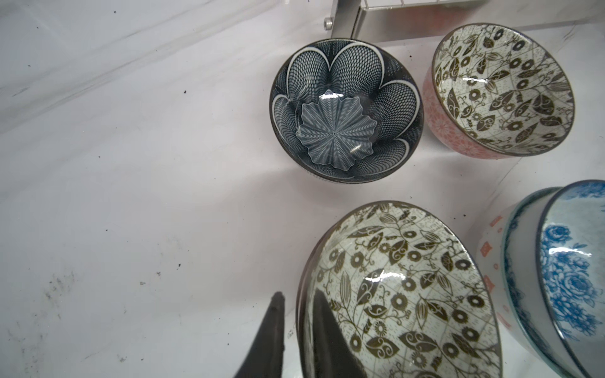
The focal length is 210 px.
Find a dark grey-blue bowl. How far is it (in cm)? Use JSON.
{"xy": [345, 104], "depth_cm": 20.2}
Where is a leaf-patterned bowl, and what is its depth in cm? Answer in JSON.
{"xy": [498, 96], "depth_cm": 21.2}
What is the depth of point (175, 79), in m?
0.22
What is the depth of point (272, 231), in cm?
18.8
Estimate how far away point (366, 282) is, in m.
0.15
